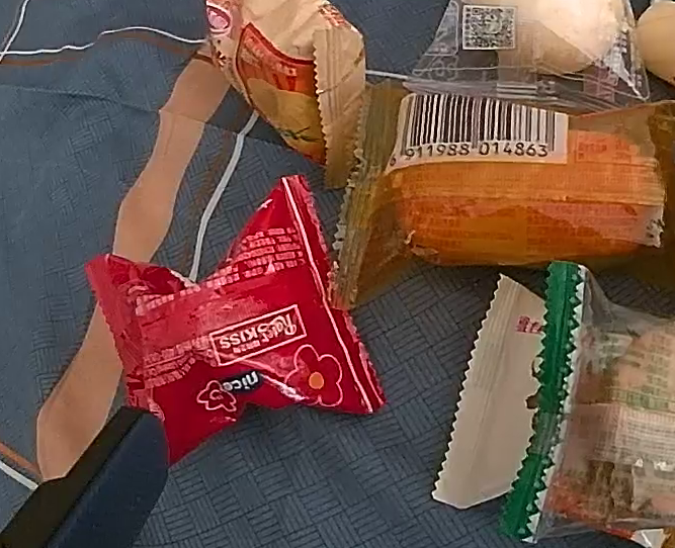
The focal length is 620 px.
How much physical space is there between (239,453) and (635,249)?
13.0 centimetres

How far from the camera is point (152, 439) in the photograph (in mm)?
101

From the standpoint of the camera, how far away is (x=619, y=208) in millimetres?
145

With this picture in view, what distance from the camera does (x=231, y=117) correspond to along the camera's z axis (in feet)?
0.788

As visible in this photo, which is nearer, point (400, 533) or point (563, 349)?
point (563, 349)

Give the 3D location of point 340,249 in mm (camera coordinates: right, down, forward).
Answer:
(1, -7, 181)

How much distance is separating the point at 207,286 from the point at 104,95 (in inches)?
6.32

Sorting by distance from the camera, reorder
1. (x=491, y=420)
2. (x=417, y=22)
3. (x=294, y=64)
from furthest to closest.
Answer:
(x=417, y=22) → (x=294, y=64) → (x=491, y=420)

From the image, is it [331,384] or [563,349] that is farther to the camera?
[331,384]

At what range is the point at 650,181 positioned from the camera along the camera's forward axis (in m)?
0.143

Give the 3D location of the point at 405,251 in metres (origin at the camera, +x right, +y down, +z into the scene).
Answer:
(0.019, -0.006, 0.173)

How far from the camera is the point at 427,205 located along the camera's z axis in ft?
0.521

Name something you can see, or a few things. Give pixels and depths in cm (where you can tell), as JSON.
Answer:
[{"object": "green-edged clear packet", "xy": [623, 408]}, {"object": "orange cake", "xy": [514, 198], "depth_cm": 15.0}]

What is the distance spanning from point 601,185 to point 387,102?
66mm

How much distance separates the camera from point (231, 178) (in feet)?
0.745

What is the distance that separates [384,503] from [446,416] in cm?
3.0

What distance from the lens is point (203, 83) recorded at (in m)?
0.253

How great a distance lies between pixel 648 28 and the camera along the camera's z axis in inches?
6.84
